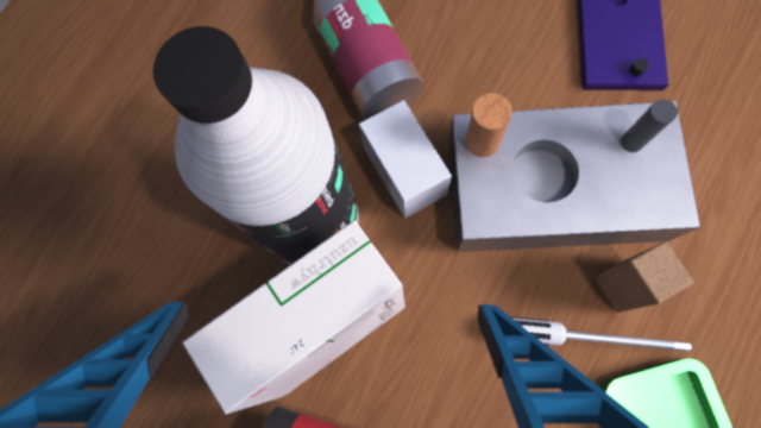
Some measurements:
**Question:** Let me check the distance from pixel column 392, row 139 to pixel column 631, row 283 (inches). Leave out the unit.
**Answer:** 6.5

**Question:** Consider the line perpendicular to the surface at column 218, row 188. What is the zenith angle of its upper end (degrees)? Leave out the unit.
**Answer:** 63

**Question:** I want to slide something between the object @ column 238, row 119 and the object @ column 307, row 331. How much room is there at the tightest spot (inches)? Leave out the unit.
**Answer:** 0.6

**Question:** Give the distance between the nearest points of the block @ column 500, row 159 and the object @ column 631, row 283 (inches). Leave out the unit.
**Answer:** 0.4

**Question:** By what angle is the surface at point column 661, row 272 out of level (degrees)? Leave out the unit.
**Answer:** 0

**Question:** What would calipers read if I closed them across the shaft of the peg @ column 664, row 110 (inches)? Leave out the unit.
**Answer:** 0.6

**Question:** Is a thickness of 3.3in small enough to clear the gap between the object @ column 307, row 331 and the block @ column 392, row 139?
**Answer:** Nope

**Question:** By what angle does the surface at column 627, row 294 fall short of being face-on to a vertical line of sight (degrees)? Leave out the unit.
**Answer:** 90

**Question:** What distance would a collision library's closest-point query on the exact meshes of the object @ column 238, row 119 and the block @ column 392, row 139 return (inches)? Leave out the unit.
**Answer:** 0.9

